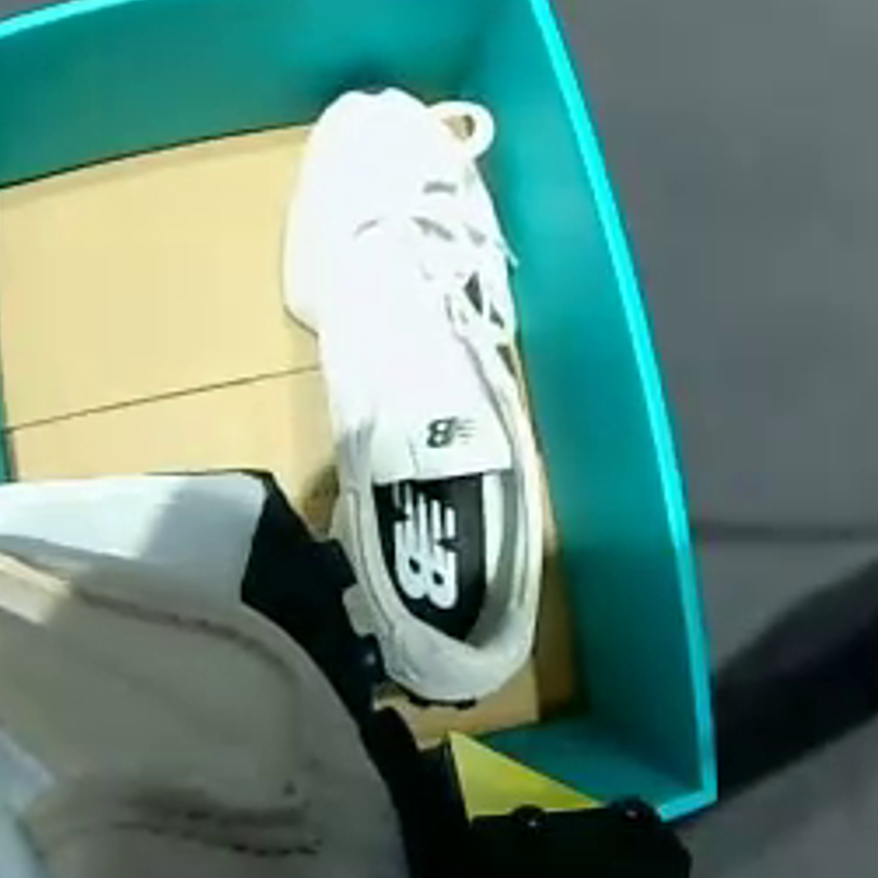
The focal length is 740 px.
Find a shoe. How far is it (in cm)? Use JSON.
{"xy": [393, 253], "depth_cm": 30.4}
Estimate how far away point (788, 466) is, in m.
0.418
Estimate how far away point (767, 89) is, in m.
0.433
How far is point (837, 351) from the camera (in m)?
0.427
